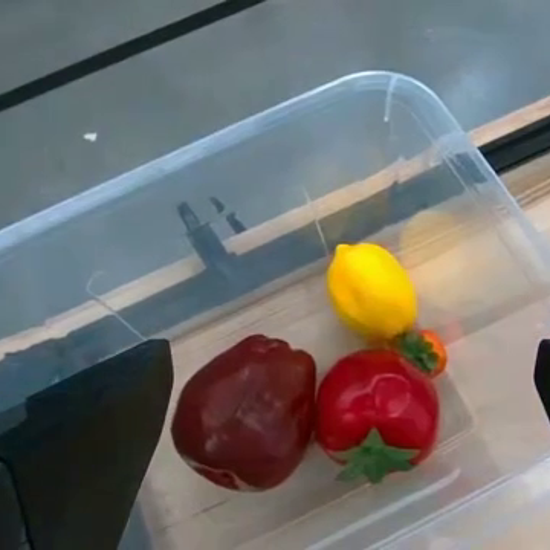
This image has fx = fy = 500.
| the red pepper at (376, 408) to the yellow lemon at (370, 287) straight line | 2.9 in |
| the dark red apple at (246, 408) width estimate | 3.0 in |
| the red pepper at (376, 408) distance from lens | 10.1 in |
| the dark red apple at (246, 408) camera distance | 10.2 in |
